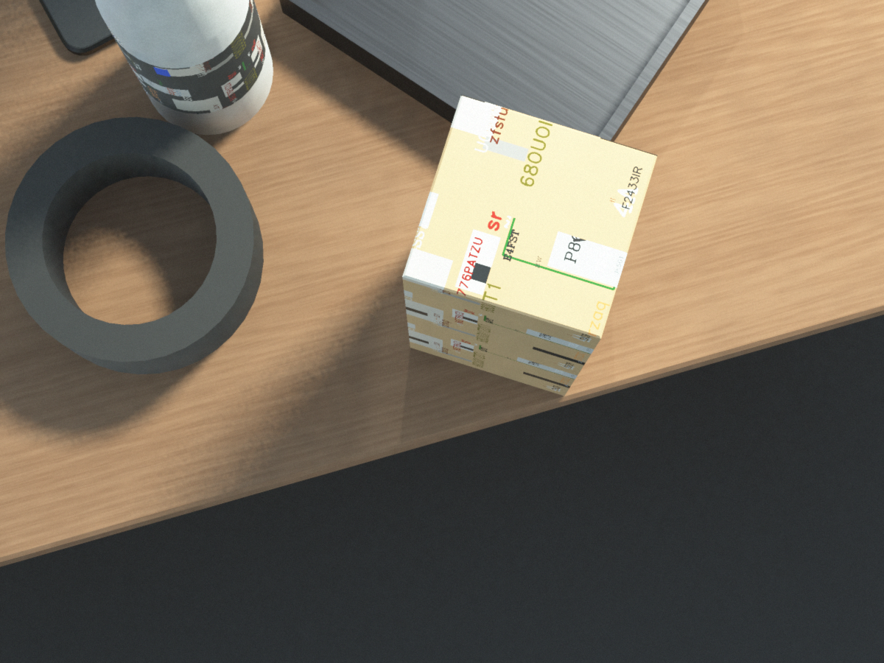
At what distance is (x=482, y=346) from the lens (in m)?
0.81

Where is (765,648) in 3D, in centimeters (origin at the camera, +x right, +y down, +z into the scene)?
(28.1, 27.6, 169.0)

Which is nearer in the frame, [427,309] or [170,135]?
[427,309]

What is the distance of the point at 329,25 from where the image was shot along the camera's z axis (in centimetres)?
87.6

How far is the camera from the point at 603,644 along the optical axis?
1.69 metres

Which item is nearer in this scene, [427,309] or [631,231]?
[631,231]

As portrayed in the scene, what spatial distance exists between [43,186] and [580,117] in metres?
0.25

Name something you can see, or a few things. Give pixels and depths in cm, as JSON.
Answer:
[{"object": "box", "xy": [521, 244], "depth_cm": 69.0}]

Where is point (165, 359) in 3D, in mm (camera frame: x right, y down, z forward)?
(-121, 12, 847)

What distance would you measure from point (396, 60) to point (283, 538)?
0.89 meters

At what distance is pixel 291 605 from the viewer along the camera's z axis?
1694 mm

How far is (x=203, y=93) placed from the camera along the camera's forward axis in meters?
0.83

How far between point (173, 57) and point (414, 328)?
0.496 ft

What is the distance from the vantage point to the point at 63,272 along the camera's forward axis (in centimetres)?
89.0

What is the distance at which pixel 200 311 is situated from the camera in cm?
84.1

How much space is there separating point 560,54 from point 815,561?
35.59 inches

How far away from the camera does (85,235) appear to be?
89.4cm

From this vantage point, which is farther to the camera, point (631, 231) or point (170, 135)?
point (170, 135)
